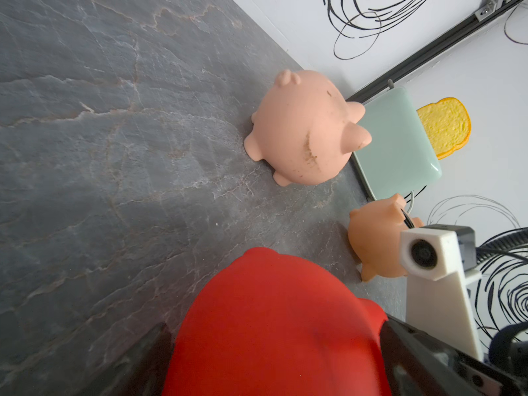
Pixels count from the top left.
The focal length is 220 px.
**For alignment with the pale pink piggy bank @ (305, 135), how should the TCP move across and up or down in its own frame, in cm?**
right: 3.0 centimetres; up: 4.5 centimetres

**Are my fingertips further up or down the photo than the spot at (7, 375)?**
up

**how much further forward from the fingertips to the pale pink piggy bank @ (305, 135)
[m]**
0.147 metres

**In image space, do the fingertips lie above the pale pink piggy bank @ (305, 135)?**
no

